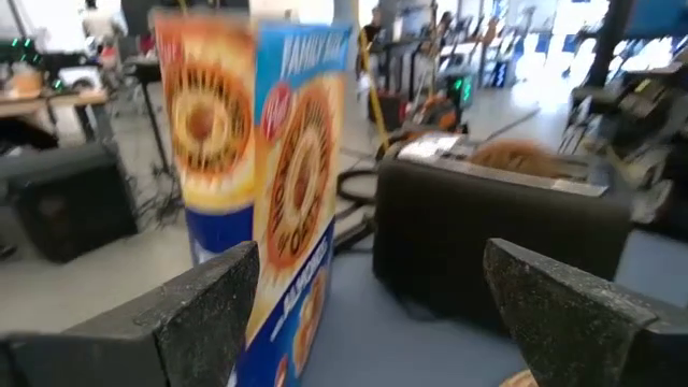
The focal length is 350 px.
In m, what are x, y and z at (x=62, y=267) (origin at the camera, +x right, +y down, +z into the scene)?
(-1.526, 0.379, 1.848)

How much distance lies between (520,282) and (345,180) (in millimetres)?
2639

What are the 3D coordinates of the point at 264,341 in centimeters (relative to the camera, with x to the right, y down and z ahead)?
(-5.4, 9.6, 23.0)

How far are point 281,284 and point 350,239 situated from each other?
291 mm

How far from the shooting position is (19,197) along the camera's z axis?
171.2 cm

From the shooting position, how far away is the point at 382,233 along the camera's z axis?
0.398 meters

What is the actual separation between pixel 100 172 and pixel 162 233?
0.482 meters

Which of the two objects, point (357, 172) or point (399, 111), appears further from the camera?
point (399, 111)

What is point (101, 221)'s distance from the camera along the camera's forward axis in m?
2.004

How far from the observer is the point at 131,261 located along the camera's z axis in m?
1.866

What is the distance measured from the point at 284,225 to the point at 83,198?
2.208 meters

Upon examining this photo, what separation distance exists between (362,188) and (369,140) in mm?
1222

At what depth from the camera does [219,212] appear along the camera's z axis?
164mm

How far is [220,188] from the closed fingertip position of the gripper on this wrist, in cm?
8.8

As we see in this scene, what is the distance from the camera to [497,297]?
0.331 ft

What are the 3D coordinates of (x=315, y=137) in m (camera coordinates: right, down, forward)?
(-0.023, -0.043, 0.253)

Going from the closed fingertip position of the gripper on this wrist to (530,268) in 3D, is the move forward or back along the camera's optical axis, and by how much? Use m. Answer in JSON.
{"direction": "back", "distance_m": 0.024}

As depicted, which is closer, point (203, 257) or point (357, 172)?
point (203, 257)

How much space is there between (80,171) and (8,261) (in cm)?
66.3

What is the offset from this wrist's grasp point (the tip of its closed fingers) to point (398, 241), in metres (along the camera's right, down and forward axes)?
(0.047, 0.031, 0.278)

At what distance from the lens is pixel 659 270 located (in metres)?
0.460

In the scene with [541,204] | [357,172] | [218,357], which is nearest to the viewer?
[218,357]

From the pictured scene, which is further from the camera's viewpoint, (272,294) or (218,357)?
(272,294)

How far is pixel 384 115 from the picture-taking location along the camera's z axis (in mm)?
3962

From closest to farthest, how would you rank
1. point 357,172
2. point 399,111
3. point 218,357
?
point 218,357
point 357,172
point 399,111

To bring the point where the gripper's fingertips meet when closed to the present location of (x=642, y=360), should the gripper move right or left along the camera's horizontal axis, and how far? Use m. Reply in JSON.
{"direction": "right", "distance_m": 0.039}

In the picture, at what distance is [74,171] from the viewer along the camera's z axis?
1.864 metres
